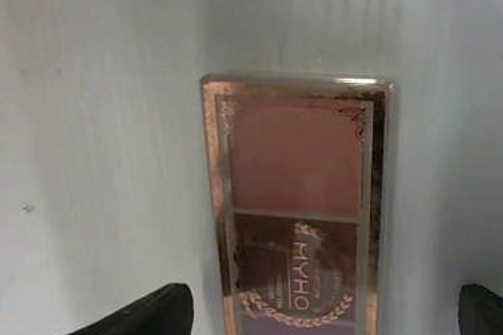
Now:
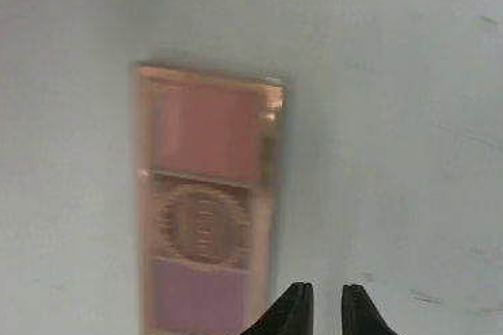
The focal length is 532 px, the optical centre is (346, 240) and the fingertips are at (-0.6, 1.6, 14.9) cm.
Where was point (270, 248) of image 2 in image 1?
[384, 296]
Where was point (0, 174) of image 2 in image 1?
[64, 216]
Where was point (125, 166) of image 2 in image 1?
[201, 206]
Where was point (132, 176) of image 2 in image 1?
[209, 219]
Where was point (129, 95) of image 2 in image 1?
[205, 118]
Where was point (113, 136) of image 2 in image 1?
[186, 169]
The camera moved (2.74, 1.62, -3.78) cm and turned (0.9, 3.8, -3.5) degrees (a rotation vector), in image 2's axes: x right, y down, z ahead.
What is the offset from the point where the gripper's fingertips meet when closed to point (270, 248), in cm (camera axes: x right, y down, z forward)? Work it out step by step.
Same point in image 1: (384, 296)
Lens distortion: small
With the camera's turn undone = (384, 296) rotated by (-0.9, -3.8, 3.5) degrees = (345, 305)
Disparity in x = 345 - 270 = 75 px
Pixels from centre = 345 - 346 = -1 px
Depth = (focal length * move right - pixels from centre * move ahead) / disparity = (532 * 2.74 - (-1) * (-3.78)) / 75 = (1457.68 - 3.78) / 75 = 1453.9 / 75 = 19.4 cm
Right of the camera = (x - centre x) * depth / focal length = (270 - 346) * 19.4 / 532 = -2.8 cm
Down from the camera = (y - centre y) * depth / focal length = (248 - 240) * 19.4 / 532 = 0.3 cm
Offset = (right, down, depth) - fingertips = (-2.8, 0.3, 19.4) - (-0.6, 1.6, 14.9) = (-2.2, -1.3, 4.5) cm
Between the fingers? no
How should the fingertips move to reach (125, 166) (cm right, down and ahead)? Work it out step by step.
Same point in image 1: (201, 206)
Lens distortion: small
With the camera's turn undone = (201, 206) rotated by (-0.9, -3.8, 3.5) degrees = (165, 204)
Disparity in x = 165 - 125 = 40 px
Pixels from centre = 165 - 346 = -181 px
Depth = (focal length * move right - pixels from centre * move ahead) / disparity = (532 * 2.74 - (-181) * (-3.78)) / 40 = (1457.68 - 684.18) / 40 = 773.5 / 40 = 19.3 cm
Right of the camera = (x - centre x) * depth / focal length = (125 - 346) * 19.3 / 532 = -8.0 cm
Down from the camera = (y - centre y) * depth / focal length = (166 - 240) * 19.3 / 532 = -2.7 cm
Offset = (right, down, depth) - fingertips = (-8.0, -2.7, 19.3) - (-0.6, 1.6, 14.9) = (-7.4, -4.3, 4.4) cm
Between the fingers? no
